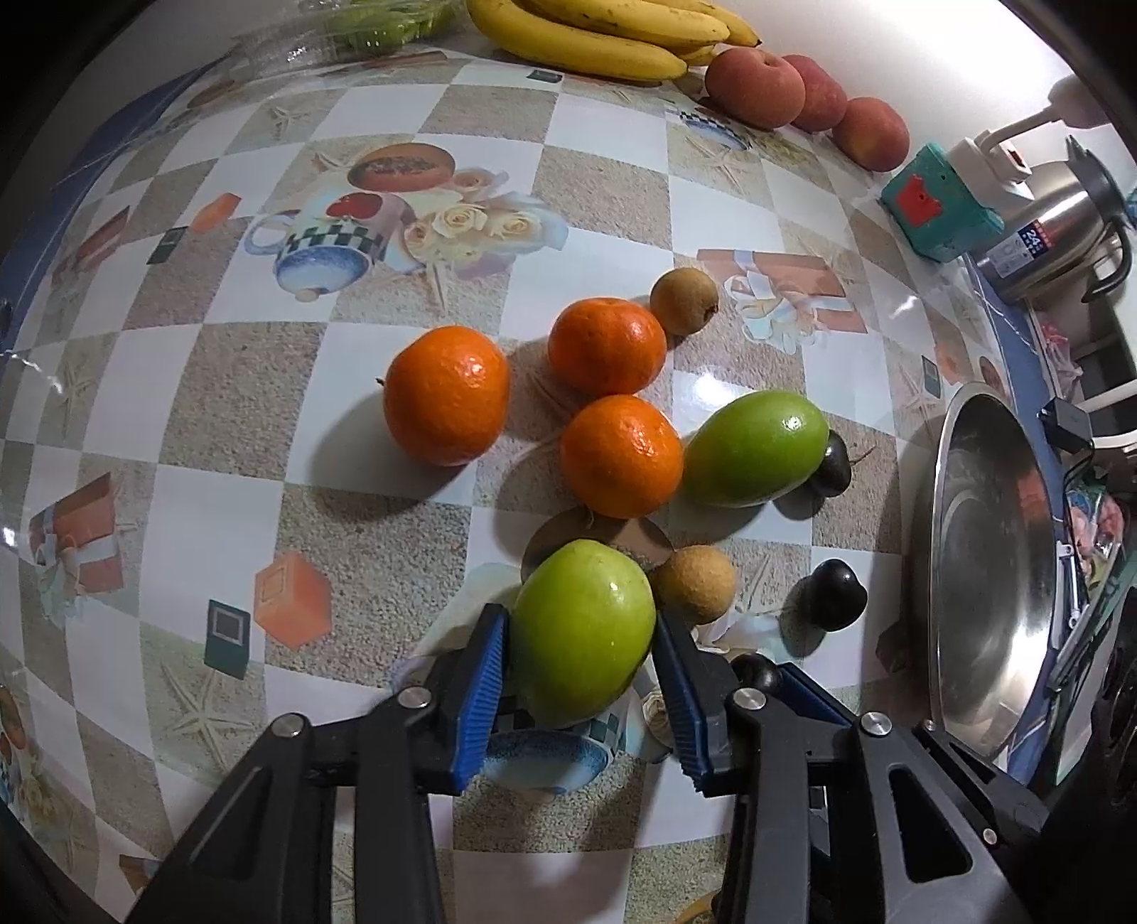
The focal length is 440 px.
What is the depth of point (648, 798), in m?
0.132
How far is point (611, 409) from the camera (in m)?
0.121
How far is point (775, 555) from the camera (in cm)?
15.8
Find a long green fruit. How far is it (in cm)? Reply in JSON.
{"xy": [757, 447], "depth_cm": 12.7}
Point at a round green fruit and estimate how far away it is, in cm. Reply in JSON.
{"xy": [583, 643], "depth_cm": 10.2}
